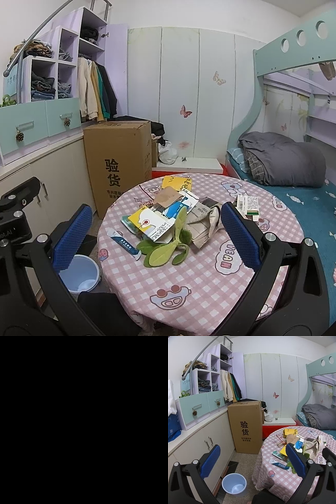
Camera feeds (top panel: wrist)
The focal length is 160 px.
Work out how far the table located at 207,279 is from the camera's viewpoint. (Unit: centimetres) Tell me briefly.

The range from the camera to the table located at 207,279 is 23.1 centimetres.

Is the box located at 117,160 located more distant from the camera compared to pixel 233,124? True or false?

false

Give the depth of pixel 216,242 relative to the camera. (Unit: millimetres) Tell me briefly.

Seen from the camera, pixel 216,242 lies at a depth of 316 millimetres.

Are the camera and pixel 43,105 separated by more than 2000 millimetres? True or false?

false

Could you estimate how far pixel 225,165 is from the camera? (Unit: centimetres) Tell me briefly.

From the viewpoint of this photo, pixel 225,165 is 169.4 centimetres away.

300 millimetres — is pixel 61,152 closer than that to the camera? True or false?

false

